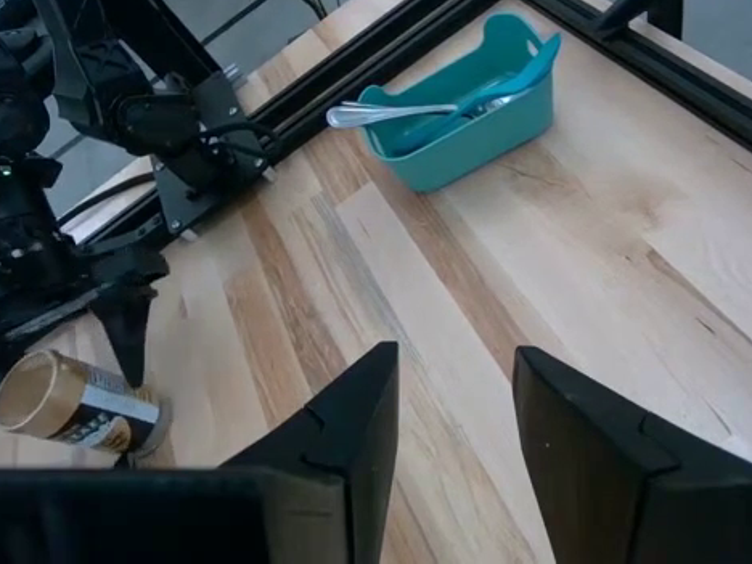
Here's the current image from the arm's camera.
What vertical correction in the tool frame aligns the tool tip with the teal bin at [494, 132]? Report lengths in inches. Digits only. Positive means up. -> +0.7
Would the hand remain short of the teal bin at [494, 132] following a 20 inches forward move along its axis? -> no
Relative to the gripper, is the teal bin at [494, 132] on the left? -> no
